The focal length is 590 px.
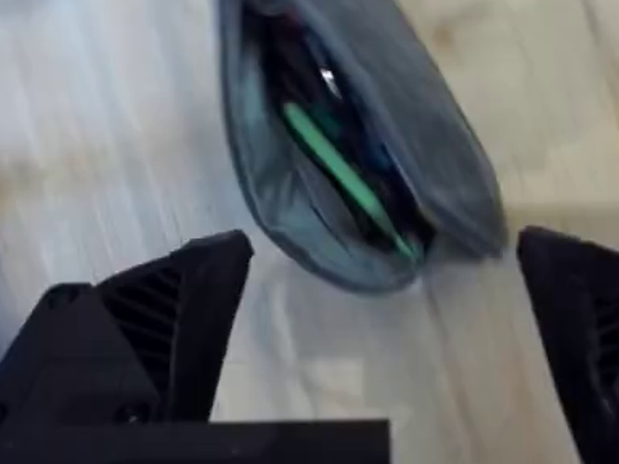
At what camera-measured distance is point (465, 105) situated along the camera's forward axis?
0.34 meters

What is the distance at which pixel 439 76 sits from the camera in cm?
30.6

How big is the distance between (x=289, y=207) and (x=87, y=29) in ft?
0.62

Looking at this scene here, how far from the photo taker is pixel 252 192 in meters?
0.28

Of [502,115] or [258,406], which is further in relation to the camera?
[258,406]

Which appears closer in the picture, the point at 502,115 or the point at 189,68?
the point at 502,115

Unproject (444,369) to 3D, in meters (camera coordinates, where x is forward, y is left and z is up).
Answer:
(0.359, -0.083, -0.085)

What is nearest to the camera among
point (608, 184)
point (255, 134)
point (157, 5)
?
point (255, 134)

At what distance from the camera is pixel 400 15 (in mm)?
298

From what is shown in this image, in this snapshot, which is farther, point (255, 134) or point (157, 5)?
point (157, 5)

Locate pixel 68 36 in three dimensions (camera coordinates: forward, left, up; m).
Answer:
(0.380, 0.148, 0.122)

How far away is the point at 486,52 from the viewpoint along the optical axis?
0.33 metres

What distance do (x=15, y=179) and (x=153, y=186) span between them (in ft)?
0.30

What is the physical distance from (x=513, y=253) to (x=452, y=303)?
0.157ft

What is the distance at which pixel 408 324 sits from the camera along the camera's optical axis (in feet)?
1.18

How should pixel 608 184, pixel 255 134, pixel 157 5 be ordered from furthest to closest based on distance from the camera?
pixel 157 5 → pixel 608 184 → pixel 255 134

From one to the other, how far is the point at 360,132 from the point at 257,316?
0.14m

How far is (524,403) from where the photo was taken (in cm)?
35.2

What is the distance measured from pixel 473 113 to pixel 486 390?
0.554 feet

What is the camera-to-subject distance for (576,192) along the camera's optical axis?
1.085ft

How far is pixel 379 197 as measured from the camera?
1.055 feet

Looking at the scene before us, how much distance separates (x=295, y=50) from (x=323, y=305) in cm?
15.3

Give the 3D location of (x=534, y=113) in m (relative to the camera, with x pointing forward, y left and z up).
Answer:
(0.330, -0.131, 0.069)
